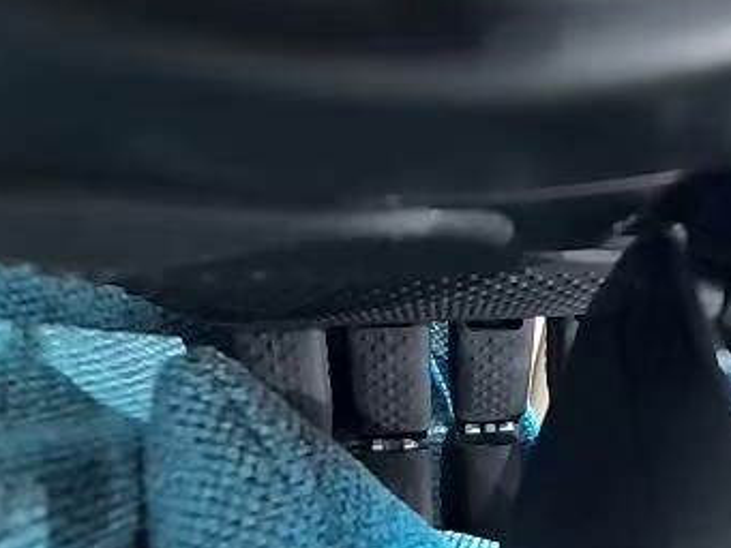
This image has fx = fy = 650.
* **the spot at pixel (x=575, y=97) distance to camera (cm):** 5
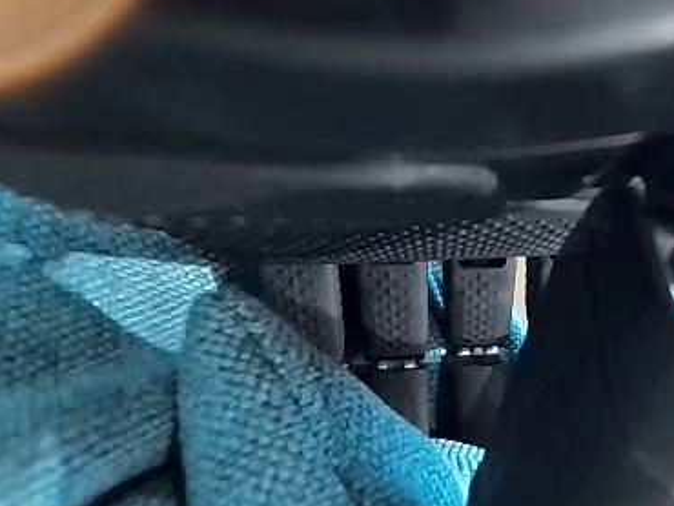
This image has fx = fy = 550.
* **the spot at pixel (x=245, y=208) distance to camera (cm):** 7
